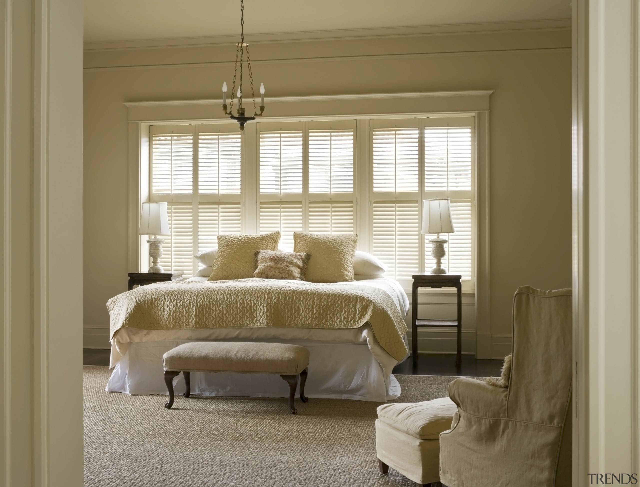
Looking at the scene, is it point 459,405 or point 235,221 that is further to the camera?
point 235,221

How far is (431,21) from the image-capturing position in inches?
209

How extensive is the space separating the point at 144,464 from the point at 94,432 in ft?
2.17

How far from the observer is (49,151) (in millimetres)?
1218

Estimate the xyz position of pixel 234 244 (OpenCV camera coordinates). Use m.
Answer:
(-0.77, 0.01, 5.22)

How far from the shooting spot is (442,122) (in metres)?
5.56

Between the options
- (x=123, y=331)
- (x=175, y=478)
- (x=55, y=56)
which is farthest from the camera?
(x=123, y=331)

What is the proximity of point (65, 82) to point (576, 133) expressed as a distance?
43.5 inches

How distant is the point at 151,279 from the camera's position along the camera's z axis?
545 cm

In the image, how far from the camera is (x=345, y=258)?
5055 millimetres

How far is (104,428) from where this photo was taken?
3326 mm

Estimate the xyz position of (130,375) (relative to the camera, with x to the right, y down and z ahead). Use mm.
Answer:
(-1352, 939, 4090)

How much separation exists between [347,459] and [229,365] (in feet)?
3.37

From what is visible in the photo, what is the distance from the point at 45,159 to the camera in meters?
1.21

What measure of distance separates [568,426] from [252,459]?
1.57 metres

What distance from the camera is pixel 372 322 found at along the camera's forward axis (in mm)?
3729

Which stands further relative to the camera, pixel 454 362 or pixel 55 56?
pixel 454 362

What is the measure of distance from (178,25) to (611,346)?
5.25m

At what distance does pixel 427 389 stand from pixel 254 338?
131 cm

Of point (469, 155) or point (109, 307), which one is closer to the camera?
point (109, 307)

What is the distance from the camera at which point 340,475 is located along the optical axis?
264cm

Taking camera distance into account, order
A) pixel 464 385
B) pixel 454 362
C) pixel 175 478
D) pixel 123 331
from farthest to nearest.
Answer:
pixel 454 362 → pixel 123 331 → pixel 175 478 → pixel 464 385

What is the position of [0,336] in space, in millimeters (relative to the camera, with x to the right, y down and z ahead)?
(-681, 198, 1223)
